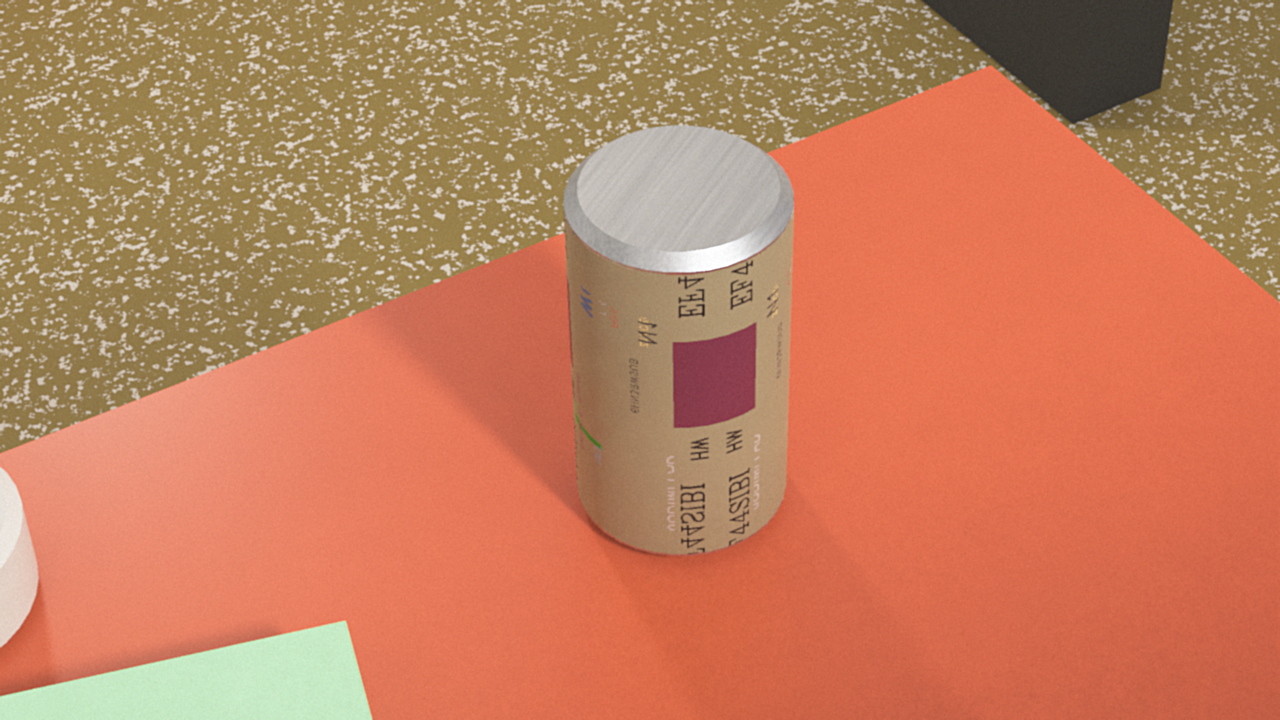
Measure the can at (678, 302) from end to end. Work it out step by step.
Actual size ~ 13.2 cm
Edges: (678, 126), (678, 555)
Apparent size = 555 - 126 = 429 px
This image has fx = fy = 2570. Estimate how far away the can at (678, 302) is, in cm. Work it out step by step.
Depth = focal length * actual size / apparent size = 2570 * 13.2 / 429 = 79.1 cm
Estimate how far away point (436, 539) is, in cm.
80.1
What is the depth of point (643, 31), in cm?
237.4
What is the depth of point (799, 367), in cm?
85.7
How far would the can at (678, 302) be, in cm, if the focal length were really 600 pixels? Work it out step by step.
Depth = focal length * actual size / apparent size = 600 * 13.2 / 429 = 18.5 cm
